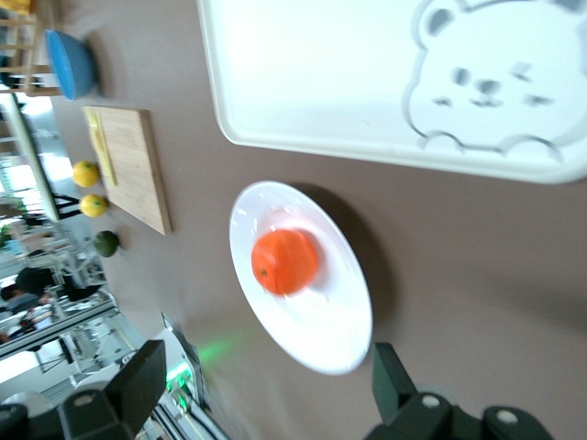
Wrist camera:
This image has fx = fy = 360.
Input: The distance from the gripper fingertips to the plate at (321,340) is what?
Output: 10.3 inches.
